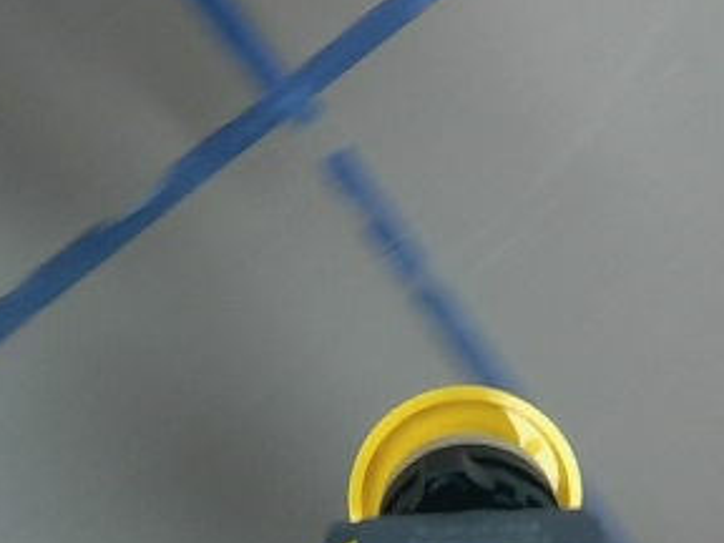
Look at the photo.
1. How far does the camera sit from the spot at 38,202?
about 333 mm
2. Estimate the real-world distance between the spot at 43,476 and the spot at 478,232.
about 151 mm
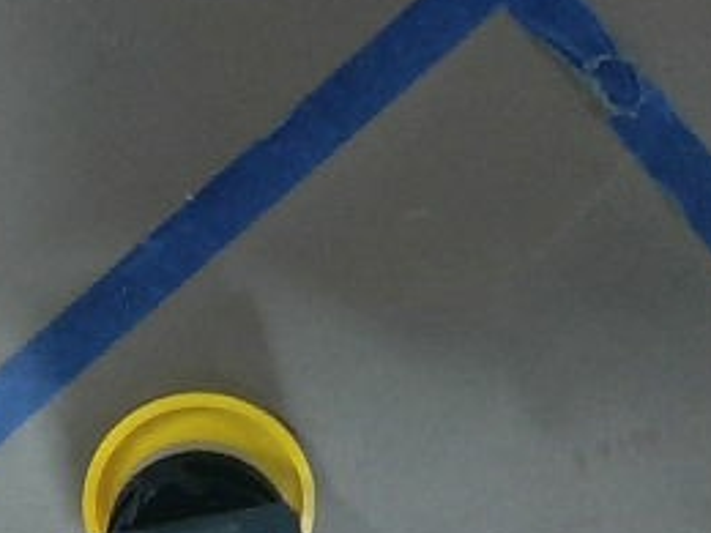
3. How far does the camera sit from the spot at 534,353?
about 221 mm
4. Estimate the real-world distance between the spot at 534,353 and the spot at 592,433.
about 18 mm
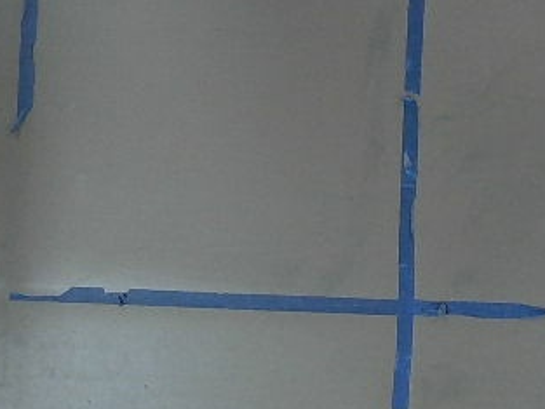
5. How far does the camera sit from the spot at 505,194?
about 503 mm
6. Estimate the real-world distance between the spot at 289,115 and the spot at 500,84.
about 134 mm
